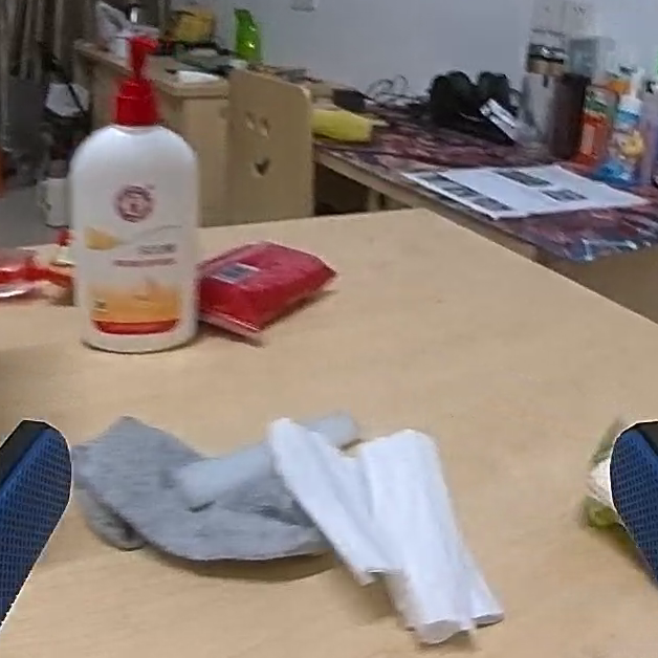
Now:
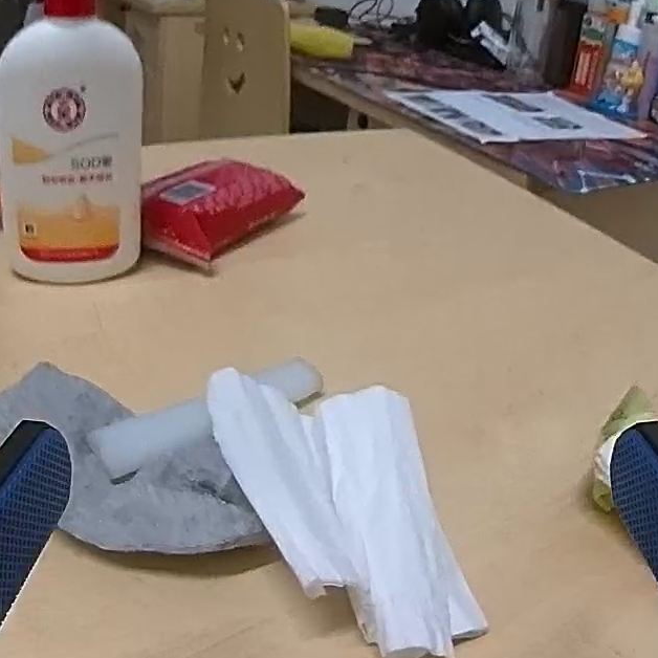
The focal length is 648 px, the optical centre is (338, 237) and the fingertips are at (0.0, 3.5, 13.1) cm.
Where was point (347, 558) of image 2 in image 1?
[389, 556]
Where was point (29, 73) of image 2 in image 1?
[104, 173]
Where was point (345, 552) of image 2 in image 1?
[387, 552]
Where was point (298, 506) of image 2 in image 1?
[349, 516]
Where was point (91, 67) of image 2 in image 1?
[158, 168]
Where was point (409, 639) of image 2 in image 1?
[441, 615]
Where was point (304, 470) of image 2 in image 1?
[350, 495]
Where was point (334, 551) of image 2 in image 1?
[379, 549]
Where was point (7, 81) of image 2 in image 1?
[84, 179]
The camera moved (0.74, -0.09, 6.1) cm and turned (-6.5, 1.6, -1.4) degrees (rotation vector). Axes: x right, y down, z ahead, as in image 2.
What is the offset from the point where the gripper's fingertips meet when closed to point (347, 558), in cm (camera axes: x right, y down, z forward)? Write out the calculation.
Match in image 1: (389, 556)
Lens distortion: noticeable, but triangulation still works here
Without the rotation = (389, 556) rotated by (6.5, -1.6, 1.4) degrees = (362, 470)
Parallax in y = 470 - 558 = -88 px
Pixels from centre = 470 - 237 = 233 px
Depth = (focal length × move down - pixels from centre × move ahead) / parallax = (648 × (-0.09) - 233 × 6.1) / (-88) = (-58.32 - 1421.3) / (-88) = -1479.62 / (-88) = 16.8 cm
Right of the camera ≈ 0.2 cm
Down from the camera ≈ 9.1 cm
Offset = (right, down, depth) - fingertips = (0.2, 9.1, 16.8) - (0.0, 3.5, 13.1) = (0.2, 5.6, 3.7) cm
Between the fingers? no
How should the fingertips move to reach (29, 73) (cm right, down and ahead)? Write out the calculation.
Match in image 1: (104, 173)
Lens distortion: too large to triangulate
Depth by eye ≈ 28.6 cm
Right of the camera ≈ -15.3 cm
Down from the camera ≈ -8.1 cm
Offset = (right, down, depth) - fingertips = (-15.3, -8.1, 28.6) - (0.0, 3.5, 13.1) = (-15.3, -11.6, 15.5) cm
Between the fingers? no
